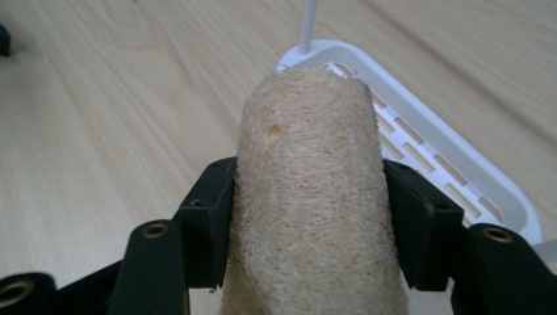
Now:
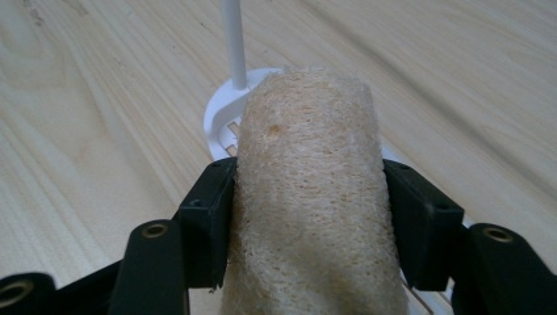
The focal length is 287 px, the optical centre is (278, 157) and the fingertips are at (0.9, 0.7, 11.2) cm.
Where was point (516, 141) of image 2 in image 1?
[538, 111]
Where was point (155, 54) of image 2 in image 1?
[228, 27]
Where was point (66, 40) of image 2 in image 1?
[156, 13]
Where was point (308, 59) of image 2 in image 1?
[355, 38]
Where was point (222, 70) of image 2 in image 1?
[284, 42]
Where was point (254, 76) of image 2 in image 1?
[315, 45]
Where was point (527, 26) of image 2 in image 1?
[554, 19]
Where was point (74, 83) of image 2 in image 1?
[164, 46]
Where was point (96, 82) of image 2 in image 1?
[182, 46]
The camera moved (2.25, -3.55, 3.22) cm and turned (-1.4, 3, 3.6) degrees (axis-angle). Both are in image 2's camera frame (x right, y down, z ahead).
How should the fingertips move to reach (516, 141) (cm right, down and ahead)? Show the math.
Same point in image 1: (538, 111)
Lens distortion: small
With the camera's turn undone = (538, 111) rotated by (1.4, -3, -3.6) degrees = (510, 91)
Disparity in y = 91 − 141 = -50 px
Pixels from centre = 91 − 157 = -66 px
Depth = (focal length × move down − pixels from centre × move ahead) ÷ disparity = (287 × (-3.55) − (-66) × 3.22) ÷ (-50) = (-1018.85 − (-212.52)) ÷ (-50) = -806.33 ÷ (-50) = 16.1 cm
Right of the camera ≈ 13.6 cm
Down from the camera ≈ -0.9 cm
From the fingertips = (right, down, depth) − fingertips = (13.6, -0.9, 16.1) − (0.9, 0.7, 11.2) = (12.7, -1.6, 4.9) cm
Between the fingers? no
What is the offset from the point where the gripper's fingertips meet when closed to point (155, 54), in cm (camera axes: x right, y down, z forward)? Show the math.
Same point in image 1: (228, 27)
Lens distortion: small
With the camera's turn undone = (228, 27) rotated by (1.4, -3, -3.6) degrees = (203, 21)
Disparity in x = 203 − 155 = 48 px
Pixels from centre = 203 − 278 = -75 px
Depth = (focal length × move right − pixels from centre × move ahead) ÷ disparity = (287 × 2.25 − (-75) × 3.22) ÷ 48 = (645.75 − (-241.5)) ÷ 48 = 887.25 ÷ 48 = 18.5 cm
Right of the camera = (x − centre x) × depth ÷ focal length = (155 − 278) × 18.5 ÷ 287 = -7.9 cm
Down from the camera = (y − centre y) × depth ÷ focal length = (54 − 157) × 18.5 ÷ 287 = -6.6 cm
From the fingertips = (right, down, depth) − fingertips = (-7.9, -6.6, 18.5) − (0.9, 0.7, 11.2) = (-8.8, -7.3, 7.3) cm
Between the fingers? no
